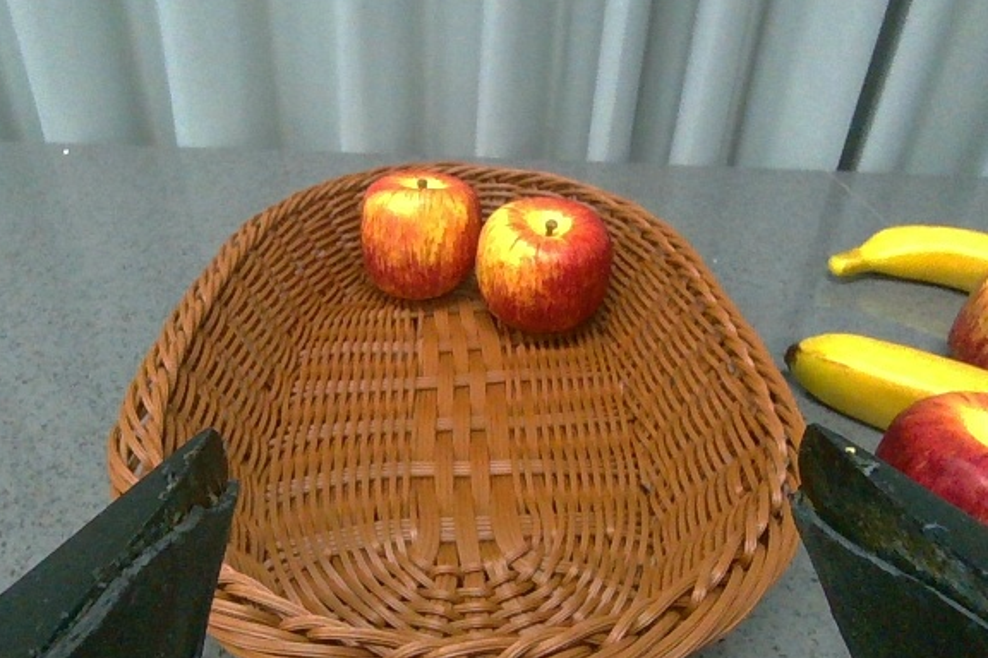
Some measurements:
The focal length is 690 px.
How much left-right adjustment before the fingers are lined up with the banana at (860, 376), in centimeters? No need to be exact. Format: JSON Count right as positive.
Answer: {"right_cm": 19}
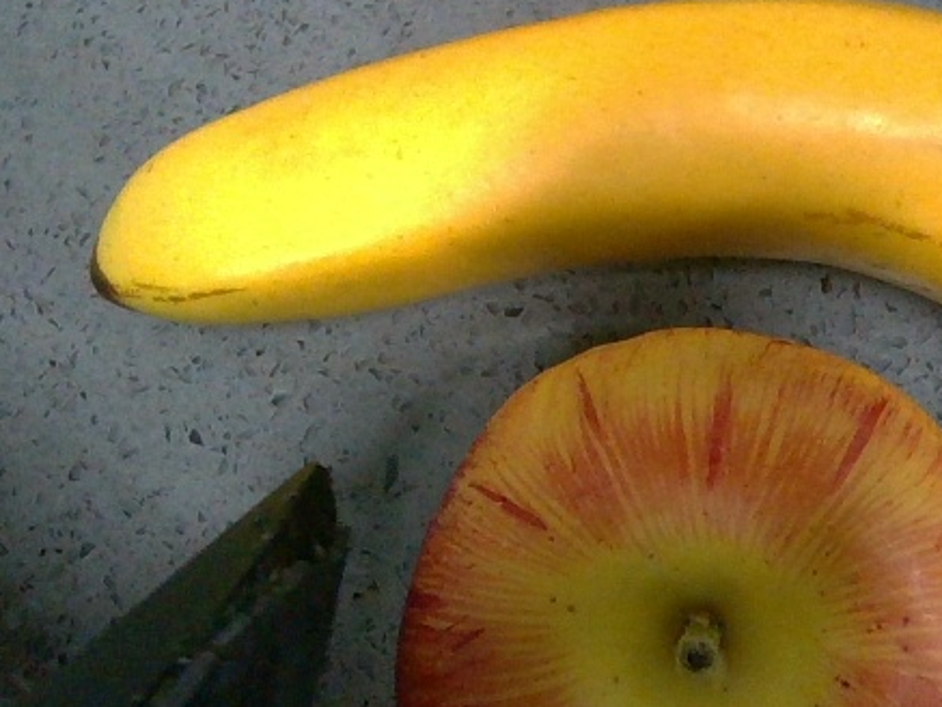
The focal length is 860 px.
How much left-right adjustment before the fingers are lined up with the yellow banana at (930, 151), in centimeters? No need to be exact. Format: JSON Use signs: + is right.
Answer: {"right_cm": 4}
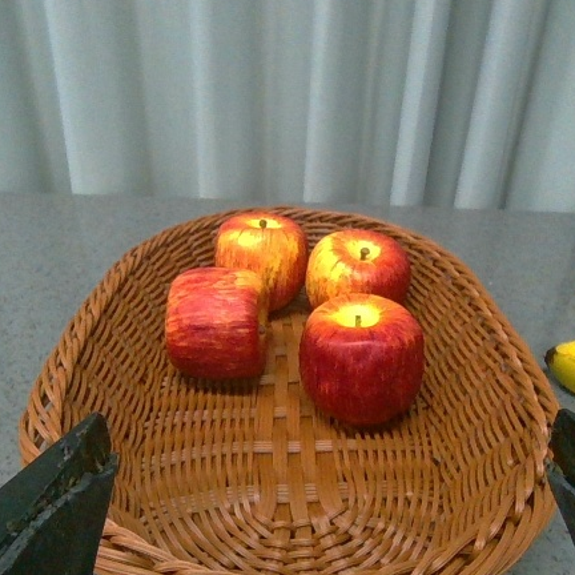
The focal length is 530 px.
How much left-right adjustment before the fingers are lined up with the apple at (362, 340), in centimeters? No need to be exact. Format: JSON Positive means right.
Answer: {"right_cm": 4}
